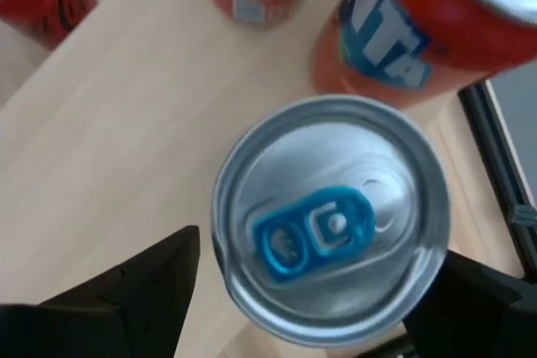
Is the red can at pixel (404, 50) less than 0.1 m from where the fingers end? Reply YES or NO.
YES
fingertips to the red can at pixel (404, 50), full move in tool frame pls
It's 0.035 m right, 0.059 m up and 0.014 m forward.
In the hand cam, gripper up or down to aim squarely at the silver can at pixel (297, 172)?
Camera frame says up.
